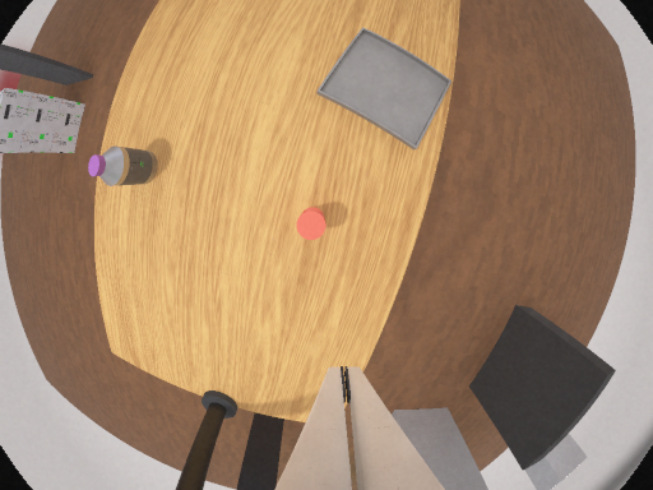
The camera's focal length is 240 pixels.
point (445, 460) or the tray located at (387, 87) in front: The tray located at (387, 87).
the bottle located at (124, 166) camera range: 9.5 inches.
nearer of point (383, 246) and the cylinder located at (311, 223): The cylinder located at (311, 223).
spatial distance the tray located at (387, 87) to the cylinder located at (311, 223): 9.7 inches.
